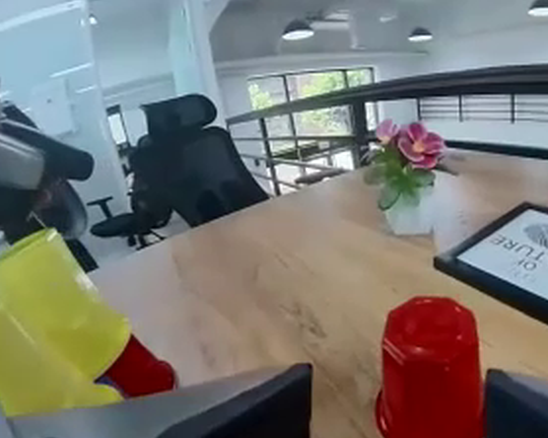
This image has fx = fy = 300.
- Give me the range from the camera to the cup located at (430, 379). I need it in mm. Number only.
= 108
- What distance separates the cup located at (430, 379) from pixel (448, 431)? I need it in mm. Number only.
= 42
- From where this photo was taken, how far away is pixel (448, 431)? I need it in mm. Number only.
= 114
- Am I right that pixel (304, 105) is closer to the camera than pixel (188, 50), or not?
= yes
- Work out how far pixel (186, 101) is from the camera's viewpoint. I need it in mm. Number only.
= 1323
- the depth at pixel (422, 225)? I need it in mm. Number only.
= 339
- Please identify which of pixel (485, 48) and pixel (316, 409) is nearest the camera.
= pixel (316, 409)
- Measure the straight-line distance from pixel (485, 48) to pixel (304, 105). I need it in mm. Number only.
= 5196
